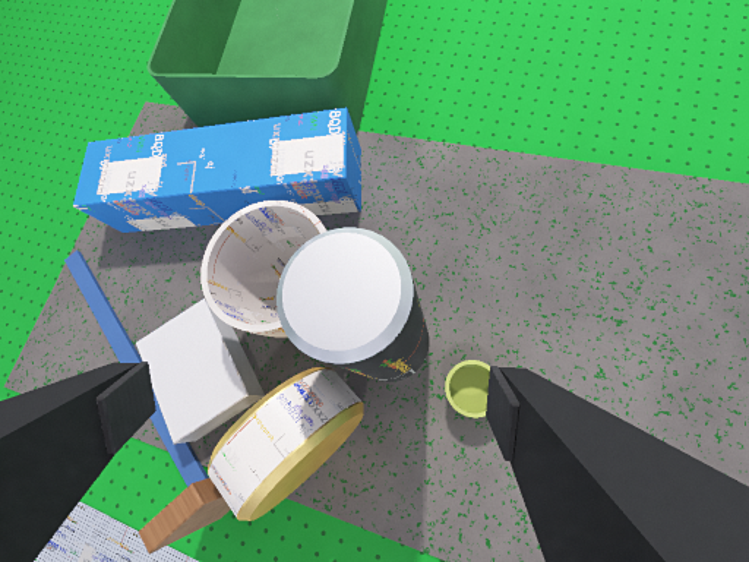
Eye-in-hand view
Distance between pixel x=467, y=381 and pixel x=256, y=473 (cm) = 13.5 cm
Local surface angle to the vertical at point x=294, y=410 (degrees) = 59 degrees
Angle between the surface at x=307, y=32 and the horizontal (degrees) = 0 degrees
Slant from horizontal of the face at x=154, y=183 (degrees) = 0 degrees
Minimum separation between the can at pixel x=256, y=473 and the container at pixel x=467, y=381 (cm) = 4.9 cm
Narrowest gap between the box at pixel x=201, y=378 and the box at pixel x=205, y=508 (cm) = 3.4 cm
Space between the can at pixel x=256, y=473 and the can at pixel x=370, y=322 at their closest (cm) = 0.9 cm
